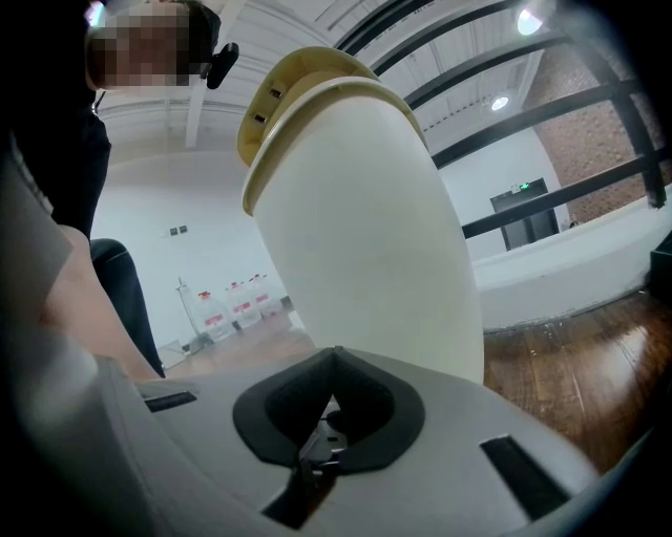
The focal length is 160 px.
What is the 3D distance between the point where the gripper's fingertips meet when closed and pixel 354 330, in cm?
4.2

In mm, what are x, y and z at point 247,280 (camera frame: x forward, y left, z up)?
(2157, 1307, -214)

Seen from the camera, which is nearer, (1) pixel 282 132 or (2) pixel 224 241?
(1) pixel 282 132

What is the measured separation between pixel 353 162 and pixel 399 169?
3.9cm

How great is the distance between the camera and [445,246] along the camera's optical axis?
116mm

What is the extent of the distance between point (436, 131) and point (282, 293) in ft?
18.145

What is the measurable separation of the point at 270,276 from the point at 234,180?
1874 mm

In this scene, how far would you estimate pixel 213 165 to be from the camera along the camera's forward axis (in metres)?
2.152

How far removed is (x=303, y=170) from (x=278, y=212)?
50mm

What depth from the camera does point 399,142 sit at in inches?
4.52

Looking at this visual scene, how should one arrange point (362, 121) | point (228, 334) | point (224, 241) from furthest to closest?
point (224, 241), point (228, 334), point (362, 121)

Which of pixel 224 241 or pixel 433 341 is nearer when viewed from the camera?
pixel 433 341

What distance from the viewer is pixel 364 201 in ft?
0.386

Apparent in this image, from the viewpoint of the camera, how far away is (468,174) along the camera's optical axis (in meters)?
2.447

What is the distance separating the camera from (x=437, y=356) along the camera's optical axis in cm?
11.6

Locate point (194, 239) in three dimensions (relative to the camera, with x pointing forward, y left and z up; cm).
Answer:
(184.3, 205.2, 38.5)

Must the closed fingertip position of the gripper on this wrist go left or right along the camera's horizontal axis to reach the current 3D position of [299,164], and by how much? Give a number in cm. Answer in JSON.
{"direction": "left", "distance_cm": 2.7}

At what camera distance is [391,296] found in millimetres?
122

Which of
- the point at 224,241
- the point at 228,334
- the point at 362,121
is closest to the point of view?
the point at 362,121

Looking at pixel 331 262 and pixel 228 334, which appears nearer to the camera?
pixel 331 262

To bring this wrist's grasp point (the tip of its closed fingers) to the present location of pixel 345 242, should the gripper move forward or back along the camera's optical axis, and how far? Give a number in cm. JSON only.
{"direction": "forward", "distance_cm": 2.3}

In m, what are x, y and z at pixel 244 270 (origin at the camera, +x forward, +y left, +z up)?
(2.182, 1.374, -0.060)

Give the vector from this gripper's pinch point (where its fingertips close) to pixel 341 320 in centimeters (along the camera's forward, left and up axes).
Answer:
(3.9, -1.2, 0.1)

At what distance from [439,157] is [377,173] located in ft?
1.302

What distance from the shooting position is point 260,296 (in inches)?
85.85

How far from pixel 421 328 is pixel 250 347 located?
120.7 centimetres

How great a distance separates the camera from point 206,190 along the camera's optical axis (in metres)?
2.041
